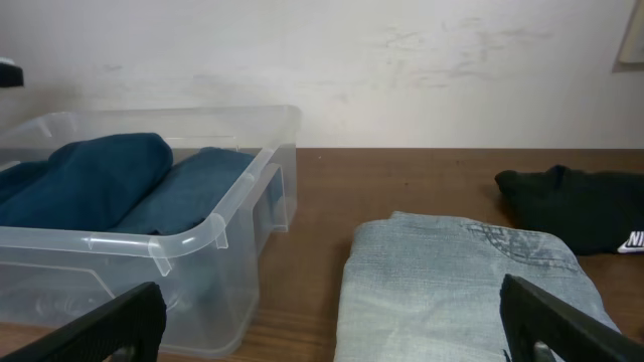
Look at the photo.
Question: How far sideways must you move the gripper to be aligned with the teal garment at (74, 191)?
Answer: 10.3 inches left

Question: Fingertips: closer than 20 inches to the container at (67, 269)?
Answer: yes

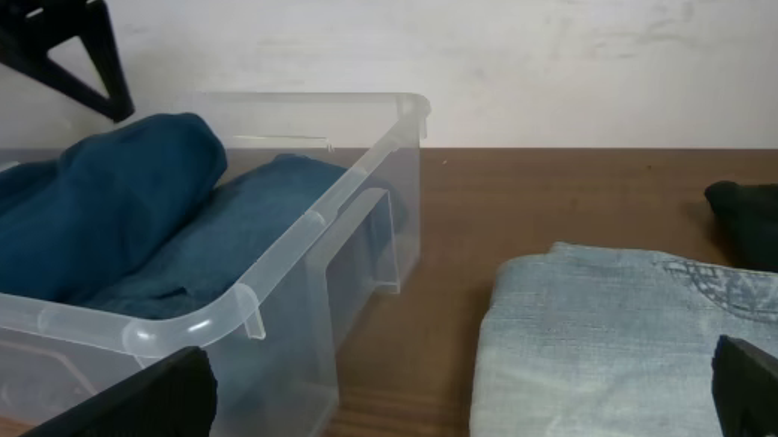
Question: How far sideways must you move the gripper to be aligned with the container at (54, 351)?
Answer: 6.6 inches left

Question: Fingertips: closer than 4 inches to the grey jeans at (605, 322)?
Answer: no

